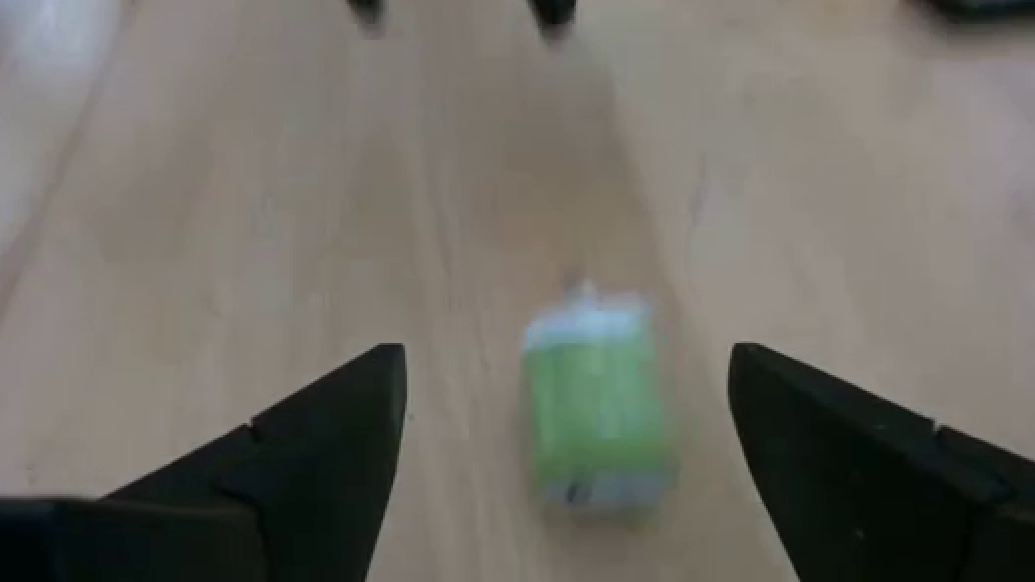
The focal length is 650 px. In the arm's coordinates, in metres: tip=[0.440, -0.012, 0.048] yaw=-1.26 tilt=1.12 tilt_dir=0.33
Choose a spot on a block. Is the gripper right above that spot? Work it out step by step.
Block: pixel (599, 413)
Where the gripper would land: (559, 450)
Gap right in the picture ≈ 0.008 m
Gap up in the picture ≈ 0.006 m
Picture right, in the arm's axes = (cos(yaw), sin(yaw)) = (cos(-1.26), sin(-1.26)) = (0.306, -0.952)
Picture up, in the arm's axes = (-sin(yaw), cos(yaw)) = (0.952, 0.306)
Move = gap right * picture right + gap up * picture up = 0.008 * (0.306, -0.952) + 0.006 * (0.952, 0.306) = (0.008, -0.006) m
New position = tip + move = (0.440, -0.012) + (0.008, -0.006) = (0.448, -0.018) m
Distance to move = sqrt(0.008^2 + (-0.006)^2) = 0.010 m
Lined up (within 0.02 m)? 0.010 < 0.02, so yes
